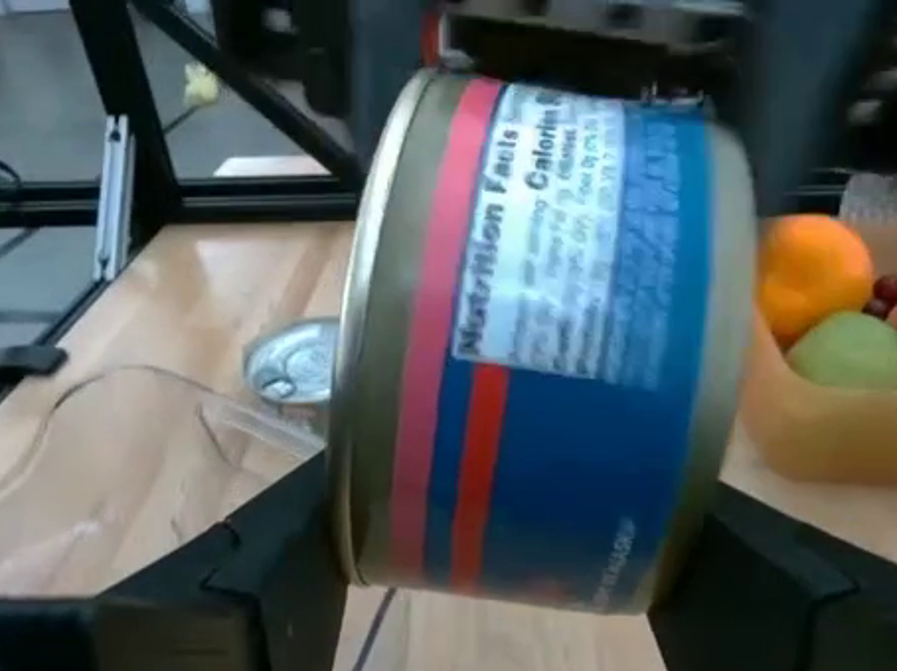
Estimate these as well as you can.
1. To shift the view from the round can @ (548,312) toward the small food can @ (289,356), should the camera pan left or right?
left
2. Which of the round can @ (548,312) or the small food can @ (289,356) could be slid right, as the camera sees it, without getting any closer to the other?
the round can
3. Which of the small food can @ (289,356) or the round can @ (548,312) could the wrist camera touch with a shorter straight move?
the round can
